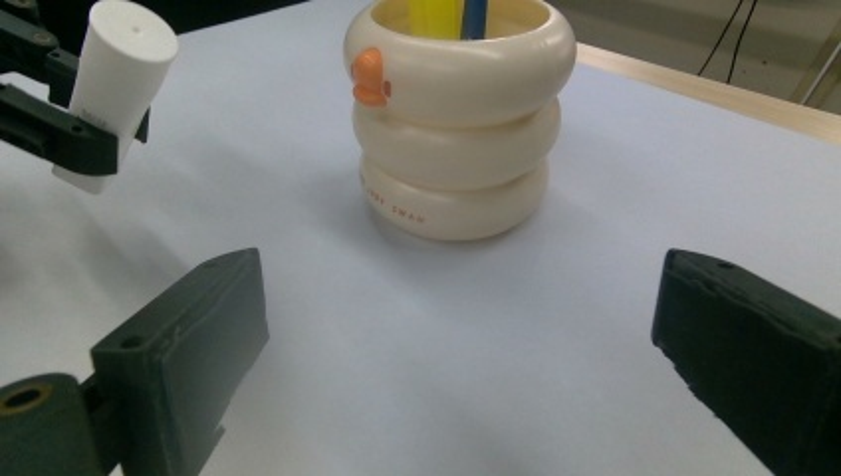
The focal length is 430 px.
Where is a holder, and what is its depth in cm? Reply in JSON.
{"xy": [457, 119], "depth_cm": 17.0}
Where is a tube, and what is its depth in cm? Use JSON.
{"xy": [116, 84], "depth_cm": 15.6}
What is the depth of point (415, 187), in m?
0.199
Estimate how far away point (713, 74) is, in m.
1.220
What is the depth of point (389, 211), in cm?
21.0
